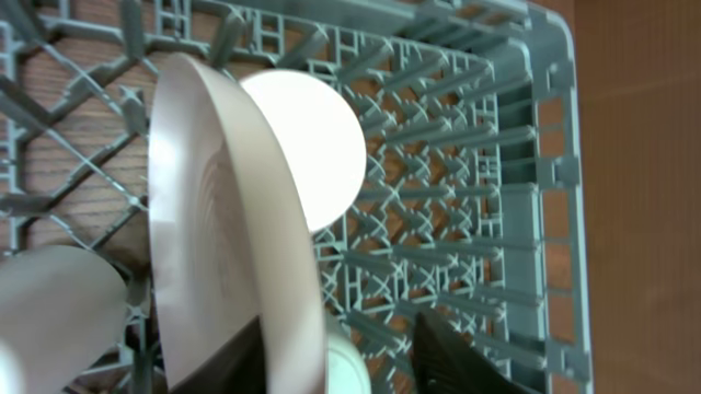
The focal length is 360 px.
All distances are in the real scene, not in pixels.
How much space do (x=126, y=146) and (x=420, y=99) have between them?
0.869 feet

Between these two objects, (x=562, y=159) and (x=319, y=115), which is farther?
(x=562, y=159)

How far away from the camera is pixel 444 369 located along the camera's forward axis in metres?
0.067

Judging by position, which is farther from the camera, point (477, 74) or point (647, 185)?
point (647, 185)

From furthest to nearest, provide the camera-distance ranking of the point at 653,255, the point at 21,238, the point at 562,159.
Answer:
the point at 653,255 → the point at 562,159 → the point at 21,238

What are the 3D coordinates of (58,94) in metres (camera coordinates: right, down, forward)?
(-0.187, -0.066, 0.228)

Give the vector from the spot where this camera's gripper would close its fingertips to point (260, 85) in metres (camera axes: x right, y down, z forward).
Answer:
(-0.049, -0.097, 0.105)

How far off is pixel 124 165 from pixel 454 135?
10.68 inches

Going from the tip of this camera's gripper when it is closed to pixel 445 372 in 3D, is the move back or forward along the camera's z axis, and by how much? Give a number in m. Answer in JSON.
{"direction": "back", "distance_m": 0.028}

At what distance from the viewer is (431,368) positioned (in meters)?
0.076

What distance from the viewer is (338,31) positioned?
1.030 ft

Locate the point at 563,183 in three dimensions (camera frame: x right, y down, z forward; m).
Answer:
(0.214, -0.012, 0.349)

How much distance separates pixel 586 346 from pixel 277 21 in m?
0.400

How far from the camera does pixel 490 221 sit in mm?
396

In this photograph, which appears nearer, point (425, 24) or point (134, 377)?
point (134, 377)

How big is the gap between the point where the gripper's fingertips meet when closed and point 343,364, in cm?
14.3

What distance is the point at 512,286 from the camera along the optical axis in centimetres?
38.2

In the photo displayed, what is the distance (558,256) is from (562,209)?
5.0 cm

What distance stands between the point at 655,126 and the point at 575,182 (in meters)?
0.236

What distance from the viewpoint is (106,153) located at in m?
0.240

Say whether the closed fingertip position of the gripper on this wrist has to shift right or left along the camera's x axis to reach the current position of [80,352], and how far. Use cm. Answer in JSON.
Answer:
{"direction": "left", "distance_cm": 12.7}

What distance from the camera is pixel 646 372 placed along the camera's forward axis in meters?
0.471

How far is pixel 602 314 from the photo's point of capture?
513 millimetres

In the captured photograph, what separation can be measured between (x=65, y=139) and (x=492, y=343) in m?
0.411

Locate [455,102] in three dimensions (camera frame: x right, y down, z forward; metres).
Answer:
(0.118, -0.103, 0.389)

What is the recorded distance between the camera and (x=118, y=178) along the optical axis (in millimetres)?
244

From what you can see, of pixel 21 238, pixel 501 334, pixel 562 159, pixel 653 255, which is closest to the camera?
pixel 21 238
